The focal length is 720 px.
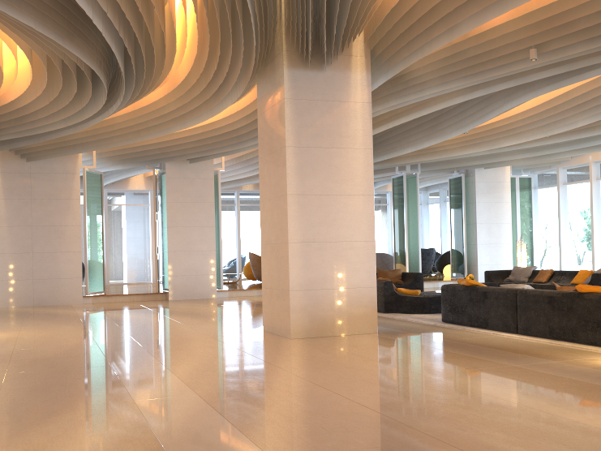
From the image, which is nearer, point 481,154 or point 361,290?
point 361,290

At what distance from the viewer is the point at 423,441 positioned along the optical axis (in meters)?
4.10

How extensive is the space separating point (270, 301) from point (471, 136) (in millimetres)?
9113

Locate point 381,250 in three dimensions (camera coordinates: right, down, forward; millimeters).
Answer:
(3262, 998, 28877)

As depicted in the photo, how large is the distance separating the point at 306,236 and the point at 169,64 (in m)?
3.72

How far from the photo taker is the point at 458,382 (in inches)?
233

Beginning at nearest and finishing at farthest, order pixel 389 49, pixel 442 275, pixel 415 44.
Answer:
1. pixel 415 44
2. pixel 389 49
3. pixel 442 275

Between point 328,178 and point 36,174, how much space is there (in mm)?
10594

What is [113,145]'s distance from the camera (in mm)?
15568

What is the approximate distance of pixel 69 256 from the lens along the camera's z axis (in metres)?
17.8

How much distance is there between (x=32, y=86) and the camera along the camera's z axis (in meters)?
12.4

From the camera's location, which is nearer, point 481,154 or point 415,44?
point 415,44

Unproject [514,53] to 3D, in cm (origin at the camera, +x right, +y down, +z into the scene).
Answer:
(284, -227, 958)

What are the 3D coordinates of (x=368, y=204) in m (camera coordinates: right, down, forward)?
(0.92, -0.29, 9.74)

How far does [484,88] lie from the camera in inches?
439

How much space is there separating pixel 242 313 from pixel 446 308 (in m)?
4.50

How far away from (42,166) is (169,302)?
4.58 meters

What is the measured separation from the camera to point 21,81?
12228 mm

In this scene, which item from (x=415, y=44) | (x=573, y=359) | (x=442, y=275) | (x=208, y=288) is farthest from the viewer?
(x=442, y=275)

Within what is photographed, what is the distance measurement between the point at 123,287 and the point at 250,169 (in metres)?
5.55

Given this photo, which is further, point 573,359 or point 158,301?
point 158,301

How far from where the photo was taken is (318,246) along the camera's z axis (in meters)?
9.46

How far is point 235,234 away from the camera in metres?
26.9
